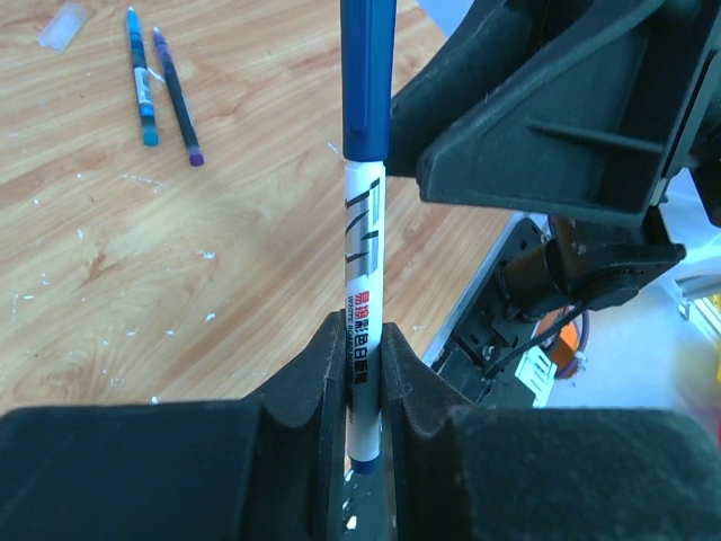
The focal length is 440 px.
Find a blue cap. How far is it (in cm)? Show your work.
Pixel: (366, 19)
Edge pixels: (343, 81), (390, 81)
Span in the image = 390 − 343 = 47 px
Actual span ≈ 1.0 cm
Depth = focal length × actual span ÷ span in the image = 440 × 1.0 ÷ 47 = 9.4 cm
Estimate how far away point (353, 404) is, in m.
0.12
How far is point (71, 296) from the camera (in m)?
0.25
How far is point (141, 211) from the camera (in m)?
0.28
